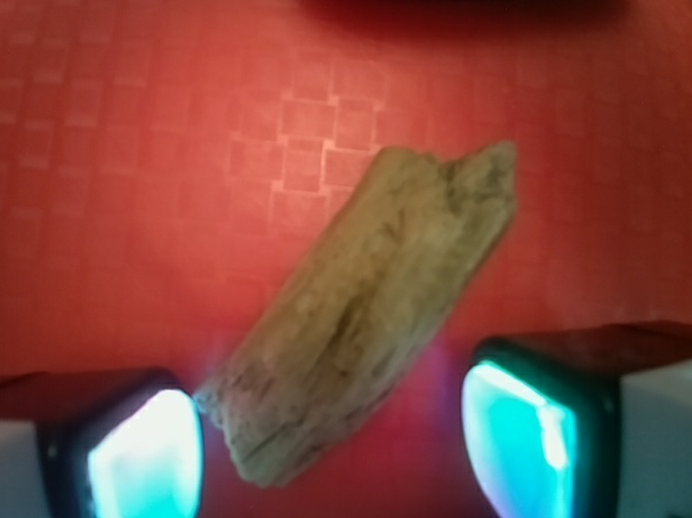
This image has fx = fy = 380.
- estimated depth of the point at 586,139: 88 mm
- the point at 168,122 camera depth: 79 mm
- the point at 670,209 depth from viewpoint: 90 mm
